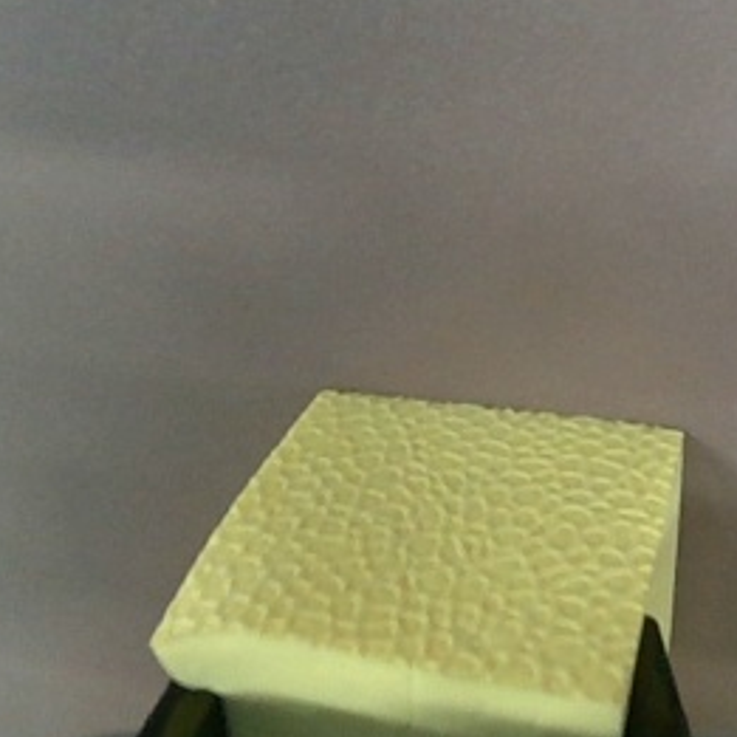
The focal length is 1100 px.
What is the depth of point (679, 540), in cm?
17.8
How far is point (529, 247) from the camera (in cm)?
16.7
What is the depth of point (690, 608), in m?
0.182
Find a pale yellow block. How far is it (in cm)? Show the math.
Pixel: (413, 608)
Opposite edges: (158, 656), (628, 690)
Size in the image = √((628 − 158)² + (690 − 656)²) = 471 px
Actual size ≈ 5.5 cm
Depth = focal length × actual size / size in the image = 1100 × 5.5 / 471 = 12.8 cm
